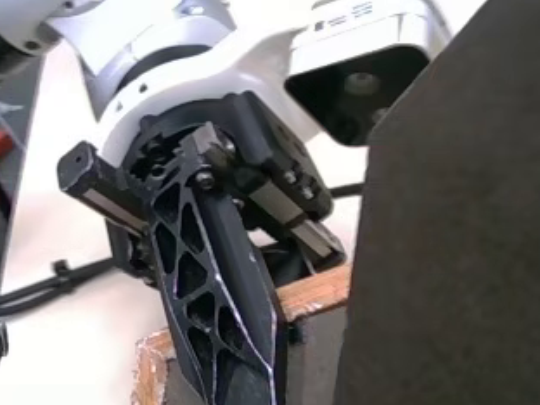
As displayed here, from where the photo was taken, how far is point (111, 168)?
0.19 meters

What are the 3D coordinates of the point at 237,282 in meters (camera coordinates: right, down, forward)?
(-0.007, 0.018, 0.153)

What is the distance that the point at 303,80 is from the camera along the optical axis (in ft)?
0.59

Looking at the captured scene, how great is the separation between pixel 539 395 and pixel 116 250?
17.2 centimetres

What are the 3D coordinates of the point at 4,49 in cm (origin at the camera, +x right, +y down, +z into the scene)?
(-9.6, -5.5, 24.3)

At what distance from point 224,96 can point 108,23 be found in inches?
2.83

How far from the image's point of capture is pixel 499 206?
0.07 metres

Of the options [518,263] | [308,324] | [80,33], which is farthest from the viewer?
[80,33]

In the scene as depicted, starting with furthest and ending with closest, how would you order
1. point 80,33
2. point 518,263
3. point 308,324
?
point 80,33
point 308,324
point 518,263

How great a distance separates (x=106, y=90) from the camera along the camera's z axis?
23.6 cm

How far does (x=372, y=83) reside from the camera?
0.584 feet

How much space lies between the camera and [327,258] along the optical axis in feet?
0.70

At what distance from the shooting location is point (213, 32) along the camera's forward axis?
23.5 centimetres

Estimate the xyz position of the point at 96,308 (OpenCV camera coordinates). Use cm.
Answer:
(-8.0, 4.9, 30.5)

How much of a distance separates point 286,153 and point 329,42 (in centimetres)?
3.0

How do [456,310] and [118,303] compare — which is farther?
[118,303]

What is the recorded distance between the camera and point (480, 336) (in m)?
0.07

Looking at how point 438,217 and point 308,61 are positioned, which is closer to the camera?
point 438,217

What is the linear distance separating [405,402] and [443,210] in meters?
0.02

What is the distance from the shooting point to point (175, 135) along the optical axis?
0.19m

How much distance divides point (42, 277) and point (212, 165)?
0.20 meters

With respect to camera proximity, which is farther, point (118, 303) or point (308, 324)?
point (118, 303)

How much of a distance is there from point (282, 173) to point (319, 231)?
0.109 feet
